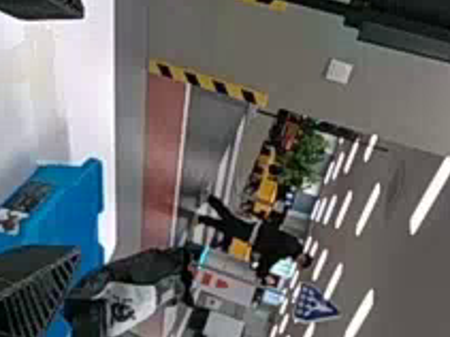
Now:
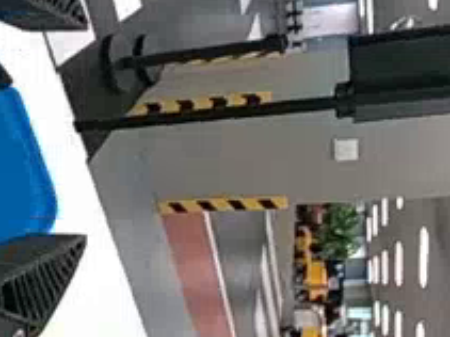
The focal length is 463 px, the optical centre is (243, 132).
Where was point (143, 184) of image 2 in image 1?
[140, 37]
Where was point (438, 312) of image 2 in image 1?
[360, 260]
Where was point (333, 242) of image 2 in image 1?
[293, 169]
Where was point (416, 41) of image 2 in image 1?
out of view
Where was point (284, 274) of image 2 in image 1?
[238, 180]
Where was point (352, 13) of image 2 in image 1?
out of view
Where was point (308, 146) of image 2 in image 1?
[306, 55]
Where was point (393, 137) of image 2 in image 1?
[387, 75]
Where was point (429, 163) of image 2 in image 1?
[409, 111]
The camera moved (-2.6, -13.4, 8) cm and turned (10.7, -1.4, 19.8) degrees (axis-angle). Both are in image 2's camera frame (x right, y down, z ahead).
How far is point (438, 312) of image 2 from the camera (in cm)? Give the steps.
Same point in image 1: (360, 260)
Lens distortion: small
Without the rotation = (360, 260) rotated by (-10.7, 1.4, -19.8) degrees = (434, 304)
Shift in y = 304 - 312 = -8 px, too small to triangulate
Estimated depth ~ 712.6 cm
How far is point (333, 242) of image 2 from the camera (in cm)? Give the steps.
Same point in image 1: (293, 169)
Lens distortion: small
Without the rotation = (293, 169) rotated by (-10.7, 1.4, -19.8) degrees = (331, 235)
Shift in y = 235 - 242 = -7 px, too small to triangulate
Estimated depth ~ 1052.1 cm
